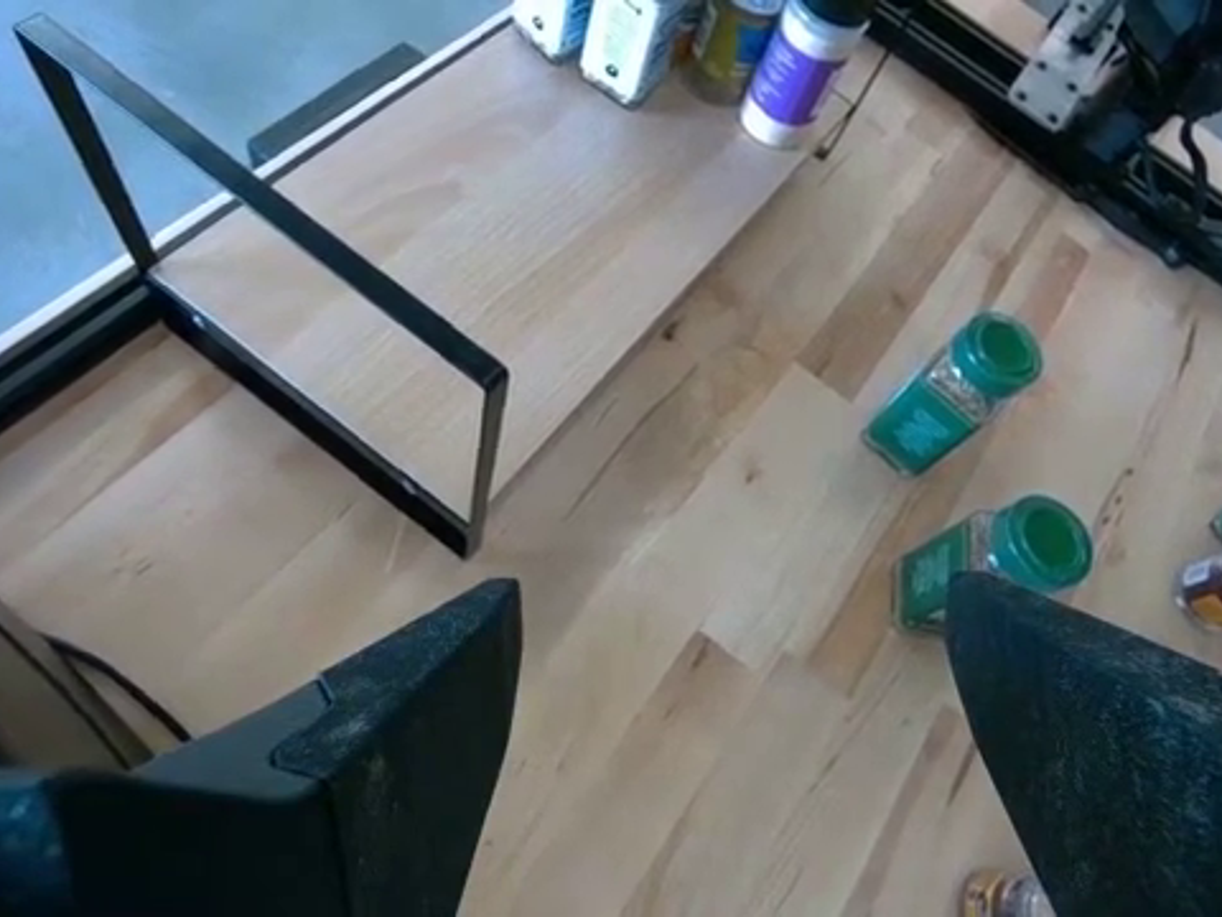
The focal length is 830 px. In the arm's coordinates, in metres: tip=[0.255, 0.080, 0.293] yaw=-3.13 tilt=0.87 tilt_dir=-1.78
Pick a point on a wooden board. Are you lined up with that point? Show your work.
Wooden board: pixel (742, 775)
Spot straight below the gripper: (510, 818)
Offset right in the image ~ 0.110 m
Offset up in the image ~ 0.022 m
Image right, in the arm's axes = (cos(yaw), sin(yaw)) = (cos(-3.13), sin(-3.13)) = (-1.000, -0.012)
Image up, in the arm's axes = (-sin(yaw), cos(yaw)) = (0.012, -1.000)
Move = offset right * image right + offset up * image up = 0.110 * (-1.000, -0.012) + 0.022 * (0.012, -1.000) = (-0.110, -0.023) m
New position = tip + move = (0.255, 0.080) + (-0.110, -0.023) = (0.145, 0.057) m
Distance to move = sqrt((-0.110)**2 + (-0.023)**2) = 0.112 m
Lined up (within 0.02 m)? 0.112 >= 0.02, so no
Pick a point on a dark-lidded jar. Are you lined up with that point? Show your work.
Dark-lidded jar: pixel (981, 370)
Spot straight below the gripper: (510, 818)
Offset right in the image ~ 0.208 m
Offset up in the image ~ 0.202 m
Image right, in the arm's axes = (cos(yaw), sin(yaw)) = (cos(-3.13), sin(-3.13)) = (-1.000, -0.012)
Image up, in the arm's axes = (-sin(yaw), cos(yaw)) = (0.012, -1.000)
Move = offset right * image right + offset up * image up = 0.208 * (-1.000, -0.012) + 0.202 * (0.012, -1.000) = (-0.206, -0.204) m
New position = tip + move = (0.255, 0.080) + (-0.206, -0.204) = (0.049, -0.124) m
Distance to move = sqrt((-0.206)**2 + (-0.204)**2) = 0.290 m
Lined up (within 0.02 m)? 0.290 >= 0.02, so no
